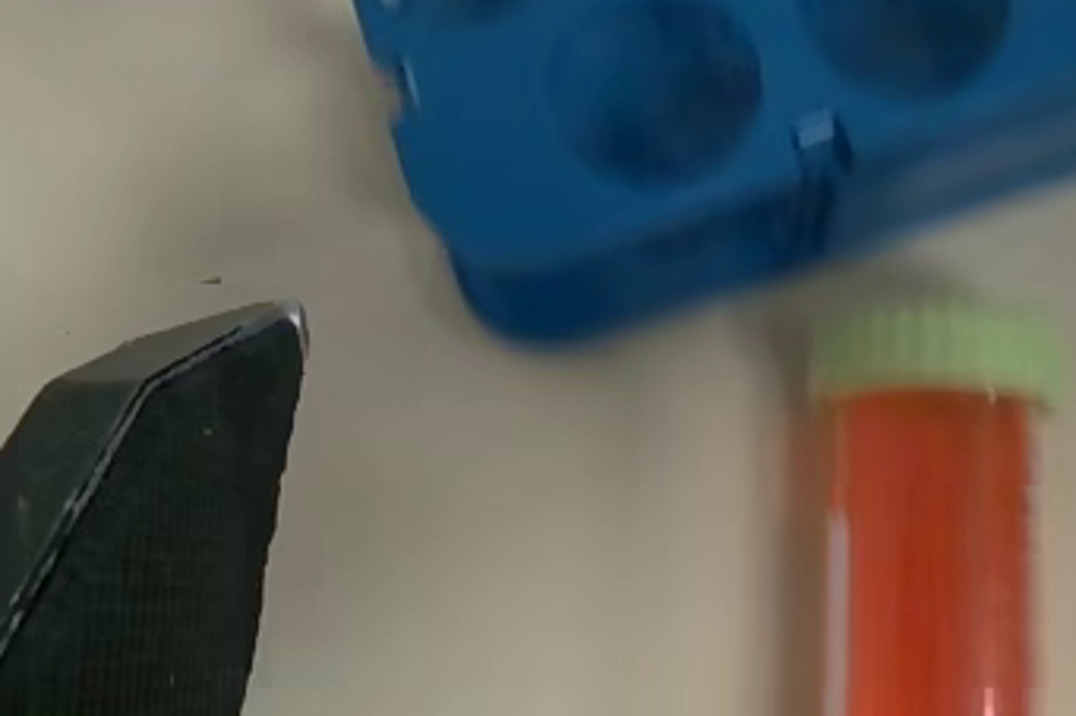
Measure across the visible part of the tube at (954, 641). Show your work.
Actual span: about 2.6 cm
Edges: (828, 641), (1033, 641)
Apparent span = 1033 - 828 = 205 px
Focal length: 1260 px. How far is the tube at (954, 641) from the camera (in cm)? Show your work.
Depth = focal length * actual span / apparent span = 1260 * 2.6 / 205 = 16.0 cm
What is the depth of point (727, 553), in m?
0.186
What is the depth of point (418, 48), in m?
0.172
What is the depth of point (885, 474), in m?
0.167
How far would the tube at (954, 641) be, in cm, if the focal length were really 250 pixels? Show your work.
Depth = focal length * actual span / apparent span = 250 * 2.6 / 205 = 3.2 cm
